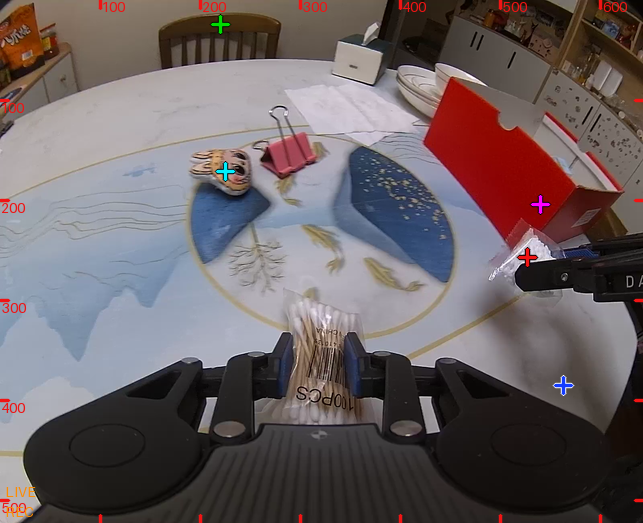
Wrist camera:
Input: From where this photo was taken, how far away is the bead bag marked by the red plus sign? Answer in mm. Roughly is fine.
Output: 173 mm
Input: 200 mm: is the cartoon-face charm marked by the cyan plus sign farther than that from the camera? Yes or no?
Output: yes
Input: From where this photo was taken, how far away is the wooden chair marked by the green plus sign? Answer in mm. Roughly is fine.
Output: 787 mm
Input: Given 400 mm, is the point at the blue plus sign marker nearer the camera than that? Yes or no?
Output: yes
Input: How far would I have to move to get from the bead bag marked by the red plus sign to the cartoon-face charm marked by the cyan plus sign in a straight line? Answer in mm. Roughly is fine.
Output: 245 mm
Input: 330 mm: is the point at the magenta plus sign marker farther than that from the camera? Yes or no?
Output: no
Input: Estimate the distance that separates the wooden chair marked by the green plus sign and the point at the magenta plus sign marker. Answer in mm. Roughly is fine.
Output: 1153 mm
